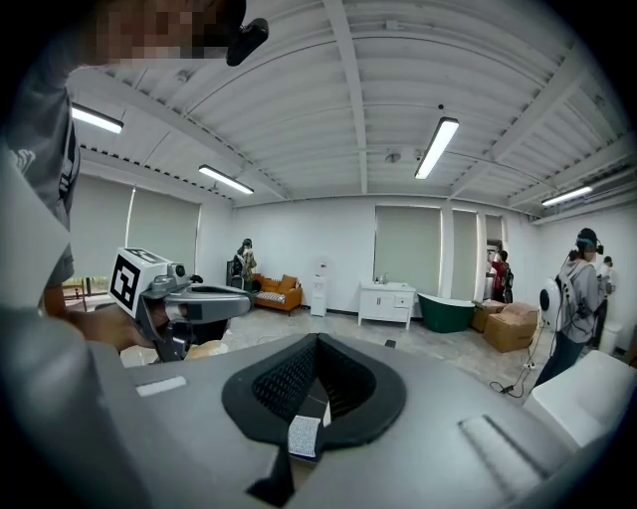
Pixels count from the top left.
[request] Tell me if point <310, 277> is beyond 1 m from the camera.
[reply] Yes.
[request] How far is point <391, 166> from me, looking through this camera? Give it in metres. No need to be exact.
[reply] 2.2
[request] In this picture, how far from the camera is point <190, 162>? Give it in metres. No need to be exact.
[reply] 2.0
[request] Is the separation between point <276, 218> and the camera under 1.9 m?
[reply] No.
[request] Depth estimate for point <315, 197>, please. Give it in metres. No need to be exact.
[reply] 3.3
